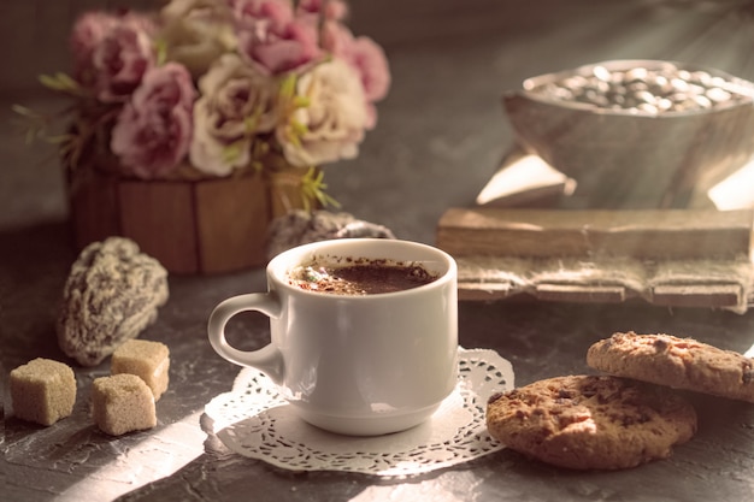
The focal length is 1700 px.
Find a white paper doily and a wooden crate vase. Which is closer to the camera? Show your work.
White paper doily: at (378, 454), depth ≈ 58.4 cm
Wooden crate vase: at (183, 217), depth ≈ 76.9 cm
Depths: 58.4 < 76.9
Answer: white paper doily
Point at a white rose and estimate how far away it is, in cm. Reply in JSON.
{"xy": [230, 114], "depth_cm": 74.7}
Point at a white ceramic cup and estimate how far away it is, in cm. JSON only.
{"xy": [355, 340], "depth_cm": 57.4}
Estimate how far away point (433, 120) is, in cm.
104.7
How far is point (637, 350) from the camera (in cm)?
58.5
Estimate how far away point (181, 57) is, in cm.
75.3
